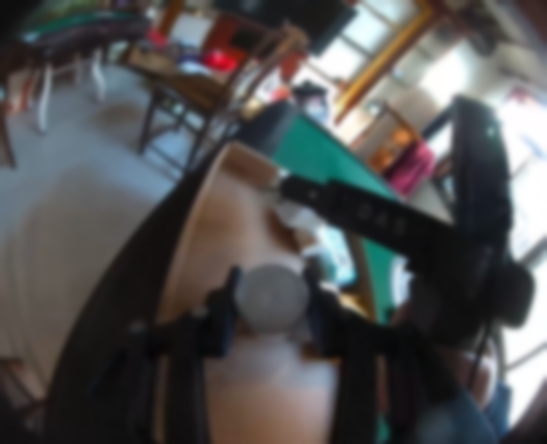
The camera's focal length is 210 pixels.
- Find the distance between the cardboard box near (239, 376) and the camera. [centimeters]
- 12.5 centimetres, roughly.
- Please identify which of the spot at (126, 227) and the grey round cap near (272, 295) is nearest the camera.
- Going with the grey round cap near (272, 295).
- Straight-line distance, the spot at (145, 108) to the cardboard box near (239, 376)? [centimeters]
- Best guess: 185.7 centimetres.
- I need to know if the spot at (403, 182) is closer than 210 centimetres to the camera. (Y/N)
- Y
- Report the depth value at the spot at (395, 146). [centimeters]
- Somewhere near 110.3 centimetres.
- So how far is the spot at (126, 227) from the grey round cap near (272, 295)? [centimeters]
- ~101.9 centimetres
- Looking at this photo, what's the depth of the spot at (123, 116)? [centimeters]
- I'd say 113.2 centimetres.
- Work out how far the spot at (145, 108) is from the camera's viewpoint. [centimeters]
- Around 129.6 centimetres.
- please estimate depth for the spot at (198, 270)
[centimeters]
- Roughly 15.5 centimetres from the viewpoint.
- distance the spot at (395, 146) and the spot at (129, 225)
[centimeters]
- 157.7 centimetres
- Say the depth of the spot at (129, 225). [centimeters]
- Depth: 85.3 centimetres.
